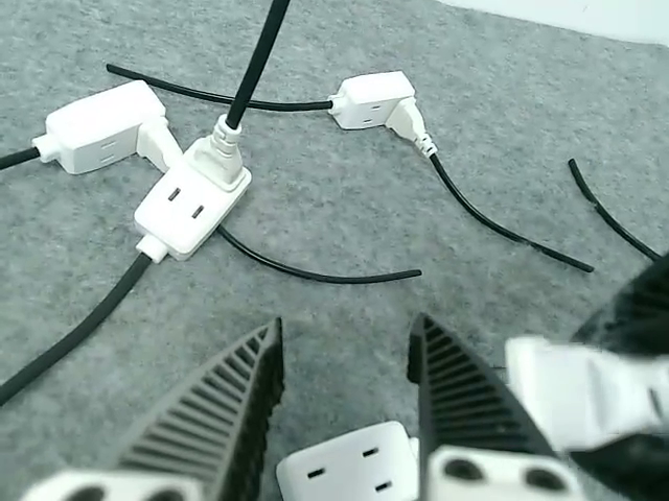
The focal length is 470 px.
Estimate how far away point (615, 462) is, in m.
0.09
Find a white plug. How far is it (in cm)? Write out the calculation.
Pixel: (91, 133)
Opposite edges: (40, 154), (161, 104)
Apparent size = sqrt((161 - 40)**2 + (154 - 104)**2) = 131 px
Physical size ~ 5.5 cm
Distance from the camera = focal length * physical size / apparent size = 470 * 5.5 / 131 = 19.7 cm
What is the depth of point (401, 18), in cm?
33.7
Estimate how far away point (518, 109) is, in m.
0.32
